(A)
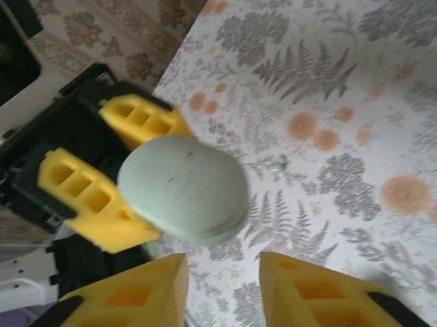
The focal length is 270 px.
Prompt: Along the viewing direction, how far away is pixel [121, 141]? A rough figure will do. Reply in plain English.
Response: 0.16 metres from the camera.

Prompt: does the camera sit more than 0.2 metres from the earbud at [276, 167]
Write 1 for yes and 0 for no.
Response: 1

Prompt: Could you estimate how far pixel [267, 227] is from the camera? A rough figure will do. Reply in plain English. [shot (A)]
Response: 0.36 metres from the camera.

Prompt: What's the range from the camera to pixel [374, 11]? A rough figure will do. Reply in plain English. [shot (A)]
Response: 0.35 metres.

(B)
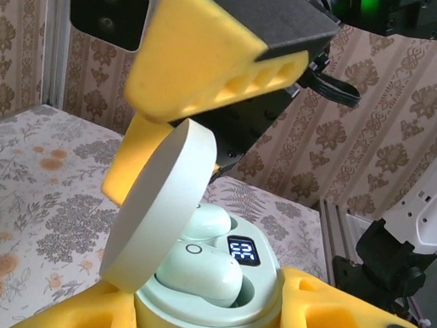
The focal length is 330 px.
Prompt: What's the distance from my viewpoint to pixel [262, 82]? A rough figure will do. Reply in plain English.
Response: 0.11 metres or so.

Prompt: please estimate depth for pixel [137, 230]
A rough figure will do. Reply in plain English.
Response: It's about 0.06 metres away.

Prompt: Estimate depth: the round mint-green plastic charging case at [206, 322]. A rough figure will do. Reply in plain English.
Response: Somewhere near 0.07 metres.

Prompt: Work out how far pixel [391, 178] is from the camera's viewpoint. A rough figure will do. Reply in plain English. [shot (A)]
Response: Estimated at 0.29 metres.

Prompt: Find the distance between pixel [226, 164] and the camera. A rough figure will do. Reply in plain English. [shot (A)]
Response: Depth: 0.11 metres.

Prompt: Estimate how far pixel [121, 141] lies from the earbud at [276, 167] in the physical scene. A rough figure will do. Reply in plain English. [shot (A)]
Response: Roughly 0.25 metres in a straight line.

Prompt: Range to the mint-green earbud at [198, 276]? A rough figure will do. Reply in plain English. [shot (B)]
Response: The mint-green earbud at [198, 276] sits about 0.07 metres away.

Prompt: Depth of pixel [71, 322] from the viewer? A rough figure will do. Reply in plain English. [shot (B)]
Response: Close to 0.06 metres.

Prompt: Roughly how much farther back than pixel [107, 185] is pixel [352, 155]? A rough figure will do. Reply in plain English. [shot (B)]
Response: I'd say 0.61 metres.

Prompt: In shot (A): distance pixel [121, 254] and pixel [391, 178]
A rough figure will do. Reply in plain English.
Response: ~0.41 metres

